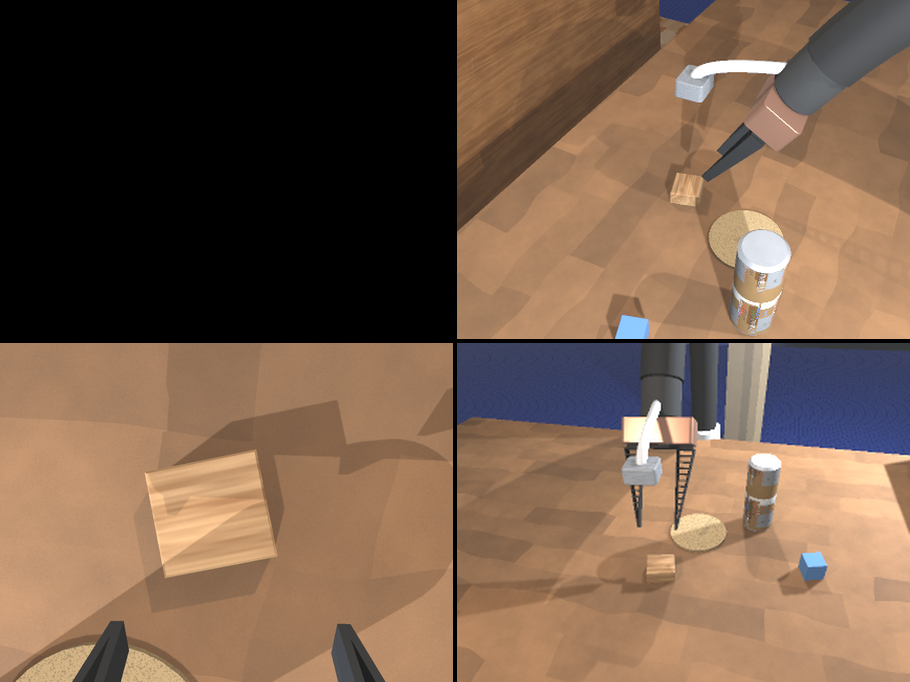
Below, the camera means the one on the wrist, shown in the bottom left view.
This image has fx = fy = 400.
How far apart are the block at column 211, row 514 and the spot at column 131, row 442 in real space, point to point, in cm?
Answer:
5.3
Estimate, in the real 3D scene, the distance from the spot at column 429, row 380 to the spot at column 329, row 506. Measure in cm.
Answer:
6.8
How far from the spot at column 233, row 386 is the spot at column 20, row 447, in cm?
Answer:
9.8
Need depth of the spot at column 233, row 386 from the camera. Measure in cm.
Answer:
17.5
